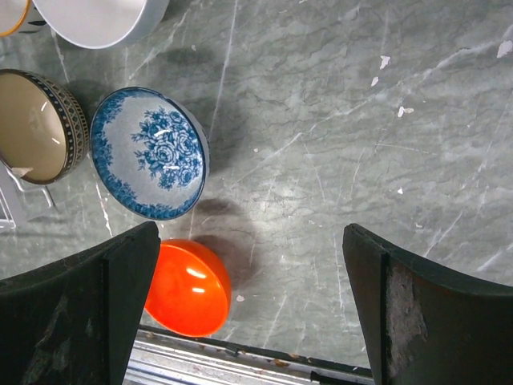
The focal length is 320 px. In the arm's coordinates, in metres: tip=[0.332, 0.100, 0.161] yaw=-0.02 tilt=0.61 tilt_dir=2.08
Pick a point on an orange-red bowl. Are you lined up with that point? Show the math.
Orange-red bowl: pixel (189, 296)
Spot straight below the gripper: (316, 152)
Offset right in the image ≈ -0.130 m
Offset up in the image ≈ -0.176 m
Image right, in the arm's axes = (cos(yaw), sin(yaw)) = (cos(-0.02), sin(-0.02)) = (1.000, -0.020)
Image up, in the arm's axes = (-sin(yaw), cos(yaw)) = (0.020, 1.000)
Move = offset right * image right + offset up * image up = -0.130 * (1.000, -0.020) + (-0.176) * (0.020, 1.000) = (-0.134, -0.173) m
Target = tip + move = (0.332, 0.100) + (-0.134, -0.173) = (0.198, -0.073) m
Length of the move = sqrt((-0.134)^2 + (-0.173)^2) = 0.219 m
Lined up (within 0.02 m)? 0.219 >= 0.02, so no
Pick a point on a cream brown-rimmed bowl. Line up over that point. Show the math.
Cream brown-rimmed bowl: pixel (43, 124)
Spot straight below the gripper: (316, 152)
Offset right in the image ≈ -0.305 m
Offset up in the image ≈ 0.011 m
Image right, in the arm's axes = (cos(yaw), sin(yaw)) = (cos(-0.02), sin(-0.02)) = (1.000, -0.020)
Image up, in the arm's axes = (-sin(yaw), cos(yaw)) = (0.020, 1.000)
Move = offset right * image right + offset up * image up = -0.305 * (1.000, -0.020) + 0.011 * (0.020, 1.000) = (-0.305, 0.017) m
Target = tip + move = (0.332, 0.100) + (-0.305, 0.017) = (0.027, 0.117) m
Length of the move = sqrt((-0.305)^2 + 0.017^2) = 0.305 m
Lined up before moving (within 0.02 m)? 0.305 >= 0.02, so no
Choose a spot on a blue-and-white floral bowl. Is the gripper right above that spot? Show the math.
Blue-and-white floral bowl: pixel (148, 143)
Spot straight below the gripper: (316, 152)
Offset right in the image ≈ -0.168 m
Offset up in the image ≈ -0.002 m
Image right, in the arm's axes = (cos(yaw), sin(yaw)) = (cos(-0.02), sin(-0.02)) = (1.000, -0.020)
Image up, in the arm's axes = (-sin(yaw), cos(yaw)) = (0.020, 1.000)
Move = offset right * image right + offset up * image up = -0.168 * (1.000, -0.020) + (-0.002) * (0.020, 1.000) = (-0.168, 0.001) m
Target = tip + move = (0.332, 0.100) + (-0.168, 0.001) = (0.164, 0.101) m
Length of the move = sqrt((-0.168)^2 + 0.001^2) = 0.168 m
Lined up (within 0.02 m)? 0.168 >= 0.02, so no
